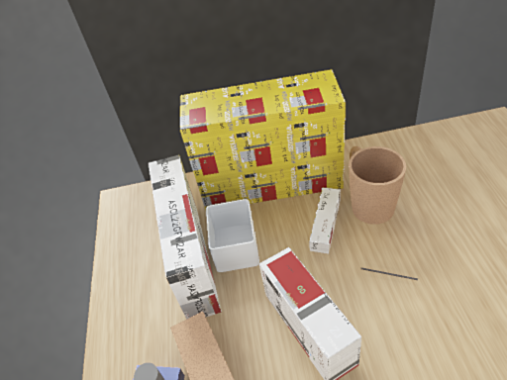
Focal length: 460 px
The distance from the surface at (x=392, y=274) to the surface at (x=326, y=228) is 10.9 centimeters.
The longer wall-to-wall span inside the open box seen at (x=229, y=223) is 7.7 centimeters.
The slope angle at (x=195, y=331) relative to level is 0°.
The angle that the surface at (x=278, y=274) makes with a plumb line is 90°.
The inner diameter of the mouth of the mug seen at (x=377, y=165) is 6.9 centimeters.
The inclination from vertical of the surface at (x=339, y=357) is 1°.
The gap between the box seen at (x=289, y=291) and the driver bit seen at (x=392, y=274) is 8.5 centimeters.
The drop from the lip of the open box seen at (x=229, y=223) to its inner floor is 5.5 centimeters.
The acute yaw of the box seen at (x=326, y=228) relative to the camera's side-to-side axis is 74°.
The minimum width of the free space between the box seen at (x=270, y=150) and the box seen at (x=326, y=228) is 1.2 centimeters.
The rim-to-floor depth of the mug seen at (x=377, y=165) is 8.9 centimeters.
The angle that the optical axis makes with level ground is 46°.
